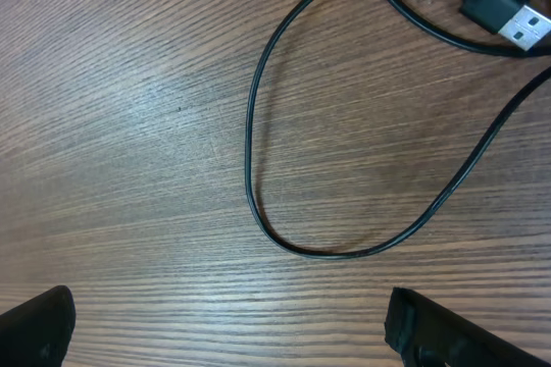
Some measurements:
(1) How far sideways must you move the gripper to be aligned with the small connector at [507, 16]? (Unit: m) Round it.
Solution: 0.10 m to the right
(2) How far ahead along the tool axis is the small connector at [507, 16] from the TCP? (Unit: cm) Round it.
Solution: approximately 6 cm
